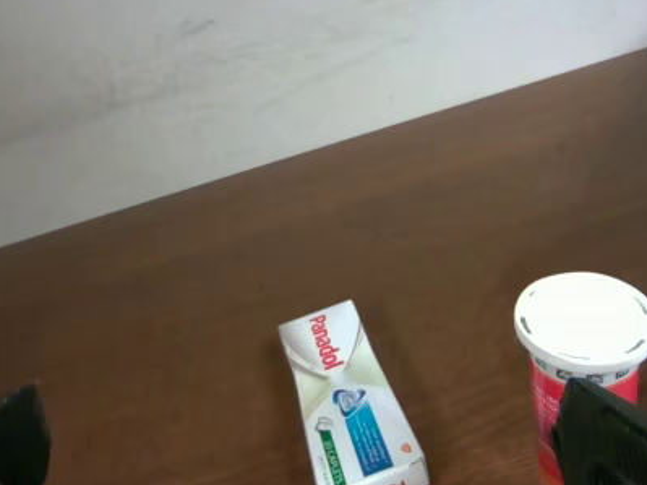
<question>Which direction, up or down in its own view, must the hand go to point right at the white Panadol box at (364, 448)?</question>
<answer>down</answer>
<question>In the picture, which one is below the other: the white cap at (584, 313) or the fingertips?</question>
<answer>the fingertips</answer>
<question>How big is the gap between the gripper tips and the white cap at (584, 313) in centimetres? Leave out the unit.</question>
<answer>9.3</answer>
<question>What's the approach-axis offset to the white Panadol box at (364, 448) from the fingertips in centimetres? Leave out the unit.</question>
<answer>10.6</answer>
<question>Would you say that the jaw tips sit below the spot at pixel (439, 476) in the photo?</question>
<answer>no</answer>
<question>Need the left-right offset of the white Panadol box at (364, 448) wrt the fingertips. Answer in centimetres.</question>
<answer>right: 2.8</answer>
